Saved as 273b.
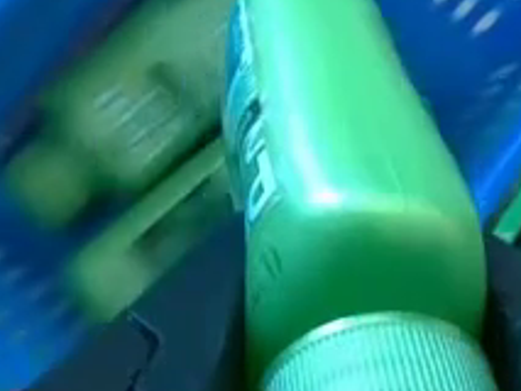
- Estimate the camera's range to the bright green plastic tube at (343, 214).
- I'd say 0.079 m.
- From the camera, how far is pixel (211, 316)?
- 0.077 m from the camera.
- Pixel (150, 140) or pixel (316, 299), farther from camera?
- Looks like pixel (150, 140).
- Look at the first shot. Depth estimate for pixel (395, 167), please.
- Around 0.085 m.
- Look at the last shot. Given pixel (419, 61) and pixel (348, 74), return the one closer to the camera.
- Pixel (348, 74).
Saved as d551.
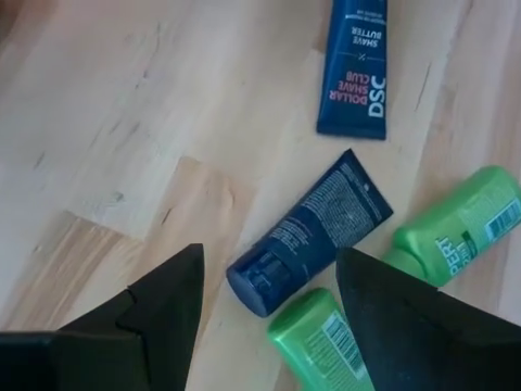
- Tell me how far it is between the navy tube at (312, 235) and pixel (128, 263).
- approx 0.086 m
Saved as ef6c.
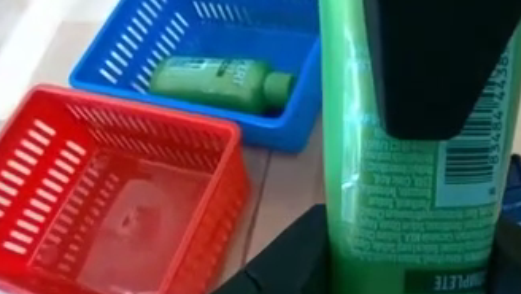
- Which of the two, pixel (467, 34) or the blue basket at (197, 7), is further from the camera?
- The blue basket at (197, 7), it's more distant.
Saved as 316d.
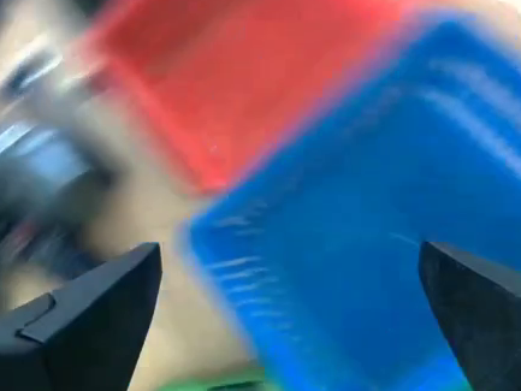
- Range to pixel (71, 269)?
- Close to 0.232 m.
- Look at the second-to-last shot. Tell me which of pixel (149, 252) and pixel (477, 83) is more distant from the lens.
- Pixel (149, 252), by depth.
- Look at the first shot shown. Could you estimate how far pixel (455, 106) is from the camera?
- Estimated at 0.224 m.
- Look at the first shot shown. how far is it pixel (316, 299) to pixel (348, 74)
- My estimate is 0.035 m.
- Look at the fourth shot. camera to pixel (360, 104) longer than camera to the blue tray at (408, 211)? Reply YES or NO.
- NO
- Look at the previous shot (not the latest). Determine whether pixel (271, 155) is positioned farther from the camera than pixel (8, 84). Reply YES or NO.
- NO
